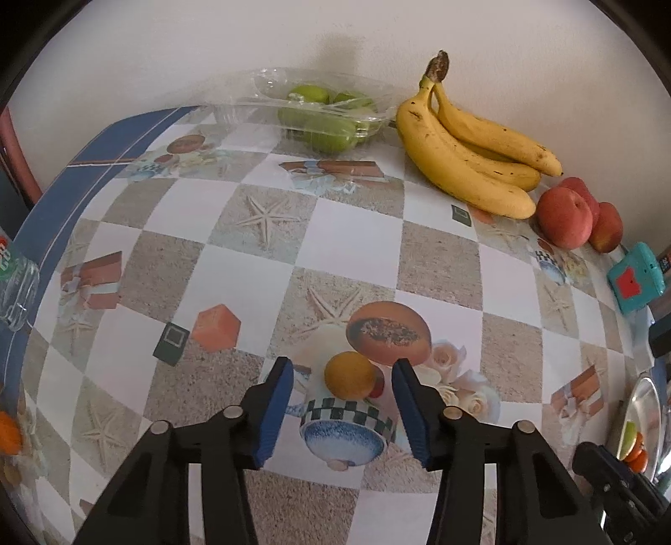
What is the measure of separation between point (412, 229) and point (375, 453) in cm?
15.7

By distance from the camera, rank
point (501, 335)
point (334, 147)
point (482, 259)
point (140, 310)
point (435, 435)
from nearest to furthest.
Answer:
point (435, 435) → point (140, 310) → point (501, 335) → point (482, 259) → point (334, 147)

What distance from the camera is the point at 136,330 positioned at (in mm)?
131

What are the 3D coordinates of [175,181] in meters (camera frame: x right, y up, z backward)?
(-0.153, 0.106, -0.188)

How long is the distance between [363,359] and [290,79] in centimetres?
33.8

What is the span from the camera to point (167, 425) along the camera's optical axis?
0.06 meters

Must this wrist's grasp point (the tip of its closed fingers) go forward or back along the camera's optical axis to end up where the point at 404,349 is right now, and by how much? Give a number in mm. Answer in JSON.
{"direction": "forward", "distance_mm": 18}

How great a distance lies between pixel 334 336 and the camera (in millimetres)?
148

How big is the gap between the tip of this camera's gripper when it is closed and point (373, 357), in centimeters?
2.4

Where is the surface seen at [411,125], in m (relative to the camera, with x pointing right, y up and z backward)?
(0.066, 0.156, -0.193)

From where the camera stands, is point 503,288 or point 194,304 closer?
point 194,304

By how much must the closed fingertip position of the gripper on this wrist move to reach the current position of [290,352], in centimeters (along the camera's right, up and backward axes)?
(-2.8, 0.2, -1.0)

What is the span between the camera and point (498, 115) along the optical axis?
230 millimetres

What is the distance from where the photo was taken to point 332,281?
0.16m

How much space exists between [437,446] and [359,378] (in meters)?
0.06

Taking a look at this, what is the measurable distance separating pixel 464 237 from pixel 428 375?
0.12 m

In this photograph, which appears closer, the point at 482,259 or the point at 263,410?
the point at 263,410

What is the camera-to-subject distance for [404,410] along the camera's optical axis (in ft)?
0.31

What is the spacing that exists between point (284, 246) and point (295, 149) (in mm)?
128

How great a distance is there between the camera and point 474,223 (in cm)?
20.4

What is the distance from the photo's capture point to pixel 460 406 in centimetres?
13.6

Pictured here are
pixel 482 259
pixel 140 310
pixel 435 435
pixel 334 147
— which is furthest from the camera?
pixel 334 147

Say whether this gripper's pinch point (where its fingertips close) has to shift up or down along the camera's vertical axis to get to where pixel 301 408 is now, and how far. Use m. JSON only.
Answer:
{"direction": "down", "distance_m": 0.026}

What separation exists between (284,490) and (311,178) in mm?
225

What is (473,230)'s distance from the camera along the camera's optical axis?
20.0 centimetres

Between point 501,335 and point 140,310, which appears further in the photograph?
point 501,335

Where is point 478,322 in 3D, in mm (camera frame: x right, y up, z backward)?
(97, -19, -161)
